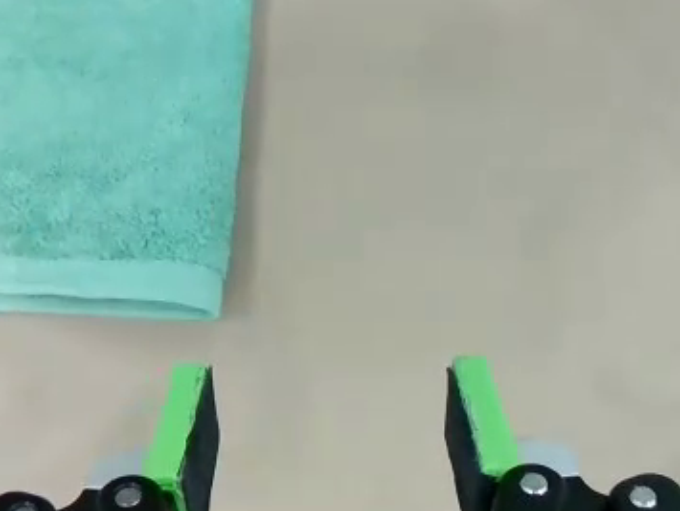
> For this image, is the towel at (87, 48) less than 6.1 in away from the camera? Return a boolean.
False
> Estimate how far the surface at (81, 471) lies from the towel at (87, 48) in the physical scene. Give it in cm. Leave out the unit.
21.7
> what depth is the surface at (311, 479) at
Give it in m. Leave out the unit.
0.310
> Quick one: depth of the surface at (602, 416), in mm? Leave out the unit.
339
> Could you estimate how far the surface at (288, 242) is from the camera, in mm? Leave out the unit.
337
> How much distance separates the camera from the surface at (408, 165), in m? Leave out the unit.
0.357
